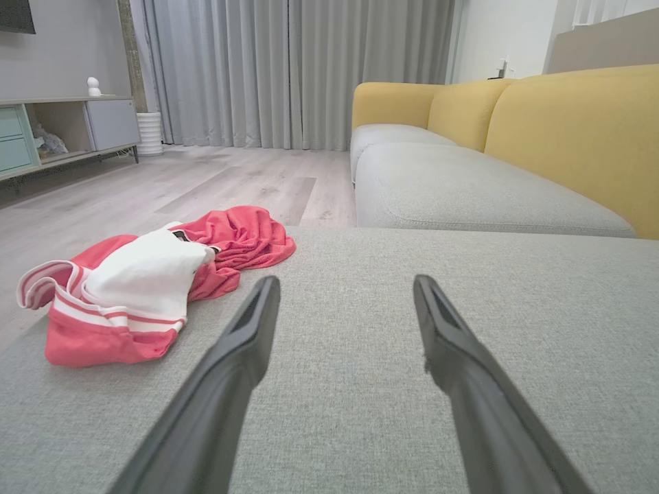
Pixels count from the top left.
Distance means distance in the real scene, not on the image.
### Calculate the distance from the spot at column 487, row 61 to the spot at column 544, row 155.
1.71 m.

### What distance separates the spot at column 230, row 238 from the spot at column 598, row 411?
0.35 m.

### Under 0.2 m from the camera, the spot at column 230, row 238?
No.

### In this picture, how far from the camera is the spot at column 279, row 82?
3.55 m.

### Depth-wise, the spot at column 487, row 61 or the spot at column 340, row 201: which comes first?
The spot at column 340, row 201.

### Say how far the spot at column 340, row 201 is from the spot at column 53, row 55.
2.25 m.

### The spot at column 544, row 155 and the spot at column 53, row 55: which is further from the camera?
The spot at column 53, row 55.

